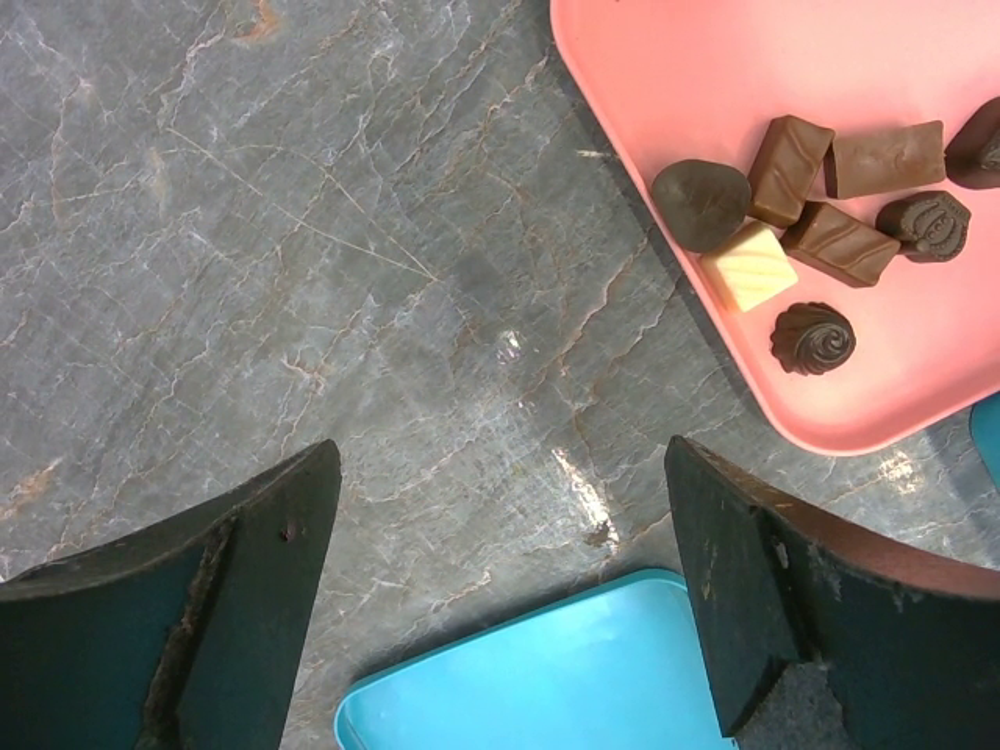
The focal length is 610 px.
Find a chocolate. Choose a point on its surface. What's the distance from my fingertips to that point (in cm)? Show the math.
Where the fingertips would meet: at (502, 454), depth ~ 14.9 cm
Chocolate: at (900, 157), depth ~ 20.8 cm
Forward = object depth - fingertip depth = 20.8 - 14.9 = 5.9 cm
Right of the fingertips ~ 13.6 cm
Down from the fingertips ~ -9.4 cm
Distance = sqrt(forward**2 + right**2 + down**2) = sqrt(5.9**2 + 13.6**2 + (-9.4)**2) = 17.6 cm
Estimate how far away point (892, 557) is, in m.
0.078
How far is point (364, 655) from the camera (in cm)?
29.4
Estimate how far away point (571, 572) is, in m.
0.274
